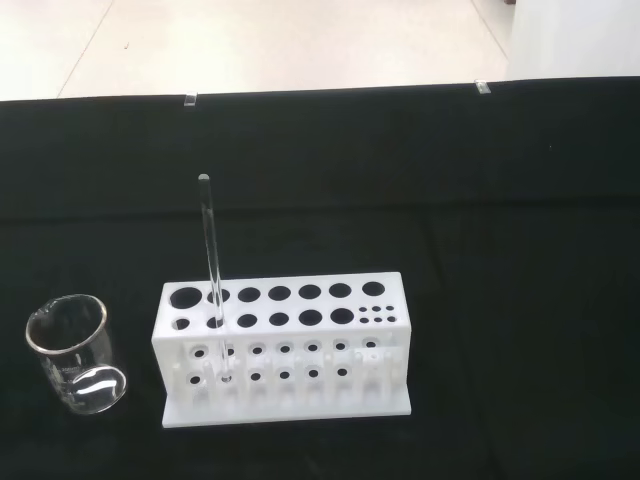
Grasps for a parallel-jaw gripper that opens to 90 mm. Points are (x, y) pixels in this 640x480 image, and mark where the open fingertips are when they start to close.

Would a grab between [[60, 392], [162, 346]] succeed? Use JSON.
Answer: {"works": false, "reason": "slips"}

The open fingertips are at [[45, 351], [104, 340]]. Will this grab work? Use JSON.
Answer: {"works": false, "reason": "too_narrow"}

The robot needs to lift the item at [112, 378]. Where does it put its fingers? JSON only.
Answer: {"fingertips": [[23, 364], [123, 321]]}

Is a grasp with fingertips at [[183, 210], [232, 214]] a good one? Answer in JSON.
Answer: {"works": true}

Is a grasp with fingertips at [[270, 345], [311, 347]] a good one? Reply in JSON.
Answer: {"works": false, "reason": "too_narrow"}

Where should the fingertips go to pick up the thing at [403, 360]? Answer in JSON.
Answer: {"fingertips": [[200, 231], [235, 199]]}

